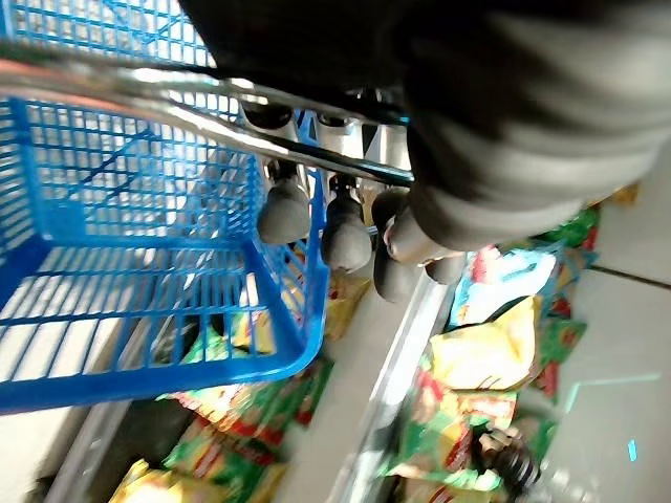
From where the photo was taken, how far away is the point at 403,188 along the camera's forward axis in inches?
4.97

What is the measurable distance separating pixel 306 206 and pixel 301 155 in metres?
0.024

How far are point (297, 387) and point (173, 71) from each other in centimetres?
73.7

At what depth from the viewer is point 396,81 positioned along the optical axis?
68 mm

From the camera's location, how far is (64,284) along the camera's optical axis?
30.8 cm

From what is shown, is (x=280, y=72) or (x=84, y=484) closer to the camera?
(x=280, y=72)

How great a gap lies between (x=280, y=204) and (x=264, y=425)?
2.228ft

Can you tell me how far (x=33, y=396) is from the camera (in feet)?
0.596

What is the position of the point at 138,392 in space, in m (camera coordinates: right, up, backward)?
(-0.125, -0.075, -0.201)

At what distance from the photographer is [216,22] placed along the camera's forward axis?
6.6cm

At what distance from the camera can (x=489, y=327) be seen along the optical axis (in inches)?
20.38

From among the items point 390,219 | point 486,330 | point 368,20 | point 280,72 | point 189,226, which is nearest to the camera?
point 368,20

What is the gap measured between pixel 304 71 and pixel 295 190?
0.166ft

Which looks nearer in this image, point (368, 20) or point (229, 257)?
point (368, 20)

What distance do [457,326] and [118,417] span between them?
2.038ft

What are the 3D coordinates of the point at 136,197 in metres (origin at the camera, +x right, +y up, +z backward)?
(-0.214, 0.075, -0.341)

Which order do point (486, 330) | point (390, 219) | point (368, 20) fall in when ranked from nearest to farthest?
1. point (368, 20)
2. point (390, 219)
3. point (486, 330)

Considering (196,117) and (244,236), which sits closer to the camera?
(196,117)

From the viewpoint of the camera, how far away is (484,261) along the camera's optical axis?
511 millimetres

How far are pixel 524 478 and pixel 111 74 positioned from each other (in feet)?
1.527

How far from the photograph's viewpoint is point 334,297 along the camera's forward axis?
78.5cm

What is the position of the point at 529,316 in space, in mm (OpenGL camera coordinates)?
(293, -74, -517)

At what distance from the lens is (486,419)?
1.563 feet
